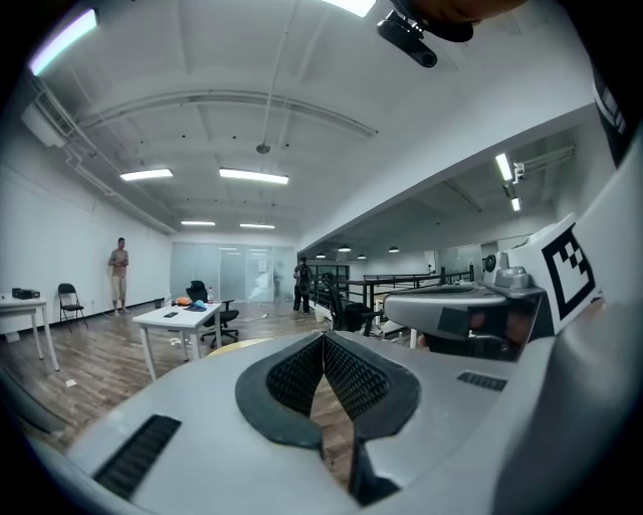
How far does the surface at (x=418, y=130) lie from the point of view of this shot?
A. 10.1 feet
B. 4.6 feet
C. 1.0 feet
D. 2.1 feet
Answer: B
Range to the surface at (x=221, y=240)?
A. 18.4 feet
B. 8.5 feet
C. 4.0 feet
D. 1.8 feet
Answer: A
What's the camera depth reading for the surface at (x=226, y=317)?
A. 7.1 feet
B. 13.9 feet
Answer: A
The surface at (x=221, y=240) is how far from the surface at (x=200, y=316)?
A. 4.7 feet
B. 18.4 feet
C. 2.4 feet
D. 9.3 feet
Answer: B
